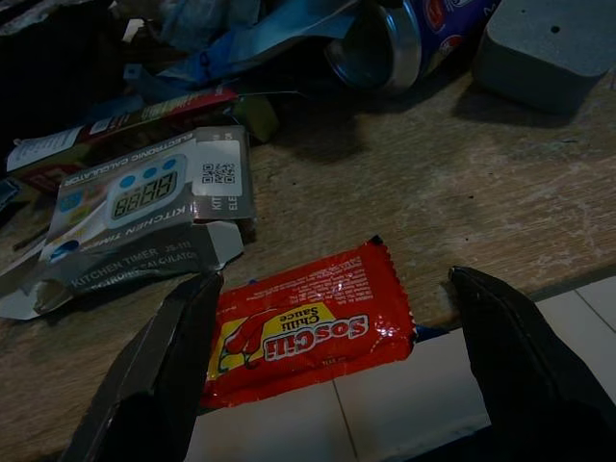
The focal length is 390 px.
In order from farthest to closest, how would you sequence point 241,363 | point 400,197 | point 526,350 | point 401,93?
1. point 401,93
2. point 400,197
3. point 241,363
4. point 526,350

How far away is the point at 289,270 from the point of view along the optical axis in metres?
0.136

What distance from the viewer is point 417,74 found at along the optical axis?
18.1cm

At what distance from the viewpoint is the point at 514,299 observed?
0.286 feet

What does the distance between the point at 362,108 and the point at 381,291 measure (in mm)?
109

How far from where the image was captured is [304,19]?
0.165 metres

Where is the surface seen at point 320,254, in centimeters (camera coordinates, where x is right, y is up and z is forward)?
(0.4, -1.0, 13.9)

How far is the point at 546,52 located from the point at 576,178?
0.050m

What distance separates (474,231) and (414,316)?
0.127 ft

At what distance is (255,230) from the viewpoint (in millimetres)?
155

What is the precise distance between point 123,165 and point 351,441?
789 millimetres

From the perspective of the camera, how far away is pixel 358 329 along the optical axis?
0.365 ft

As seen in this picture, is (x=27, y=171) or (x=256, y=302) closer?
(x=256, y=302)

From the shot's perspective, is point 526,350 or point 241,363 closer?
point 526,350

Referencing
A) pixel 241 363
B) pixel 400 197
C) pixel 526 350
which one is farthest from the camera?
pixel 400 197

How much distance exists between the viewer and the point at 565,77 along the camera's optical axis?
5.94 inches

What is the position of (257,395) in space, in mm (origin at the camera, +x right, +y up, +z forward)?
(-14, -47, 110)

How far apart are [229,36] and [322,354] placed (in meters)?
0.172

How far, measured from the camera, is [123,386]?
0.224ft

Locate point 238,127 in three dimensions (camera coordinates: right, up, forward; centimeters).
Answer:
(-3.4, 4.7, 19.3)

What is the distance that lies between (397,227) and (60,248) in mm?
127

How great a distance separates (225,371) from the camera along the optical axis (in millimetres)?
111

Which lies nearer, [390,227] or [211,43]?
[390,227]
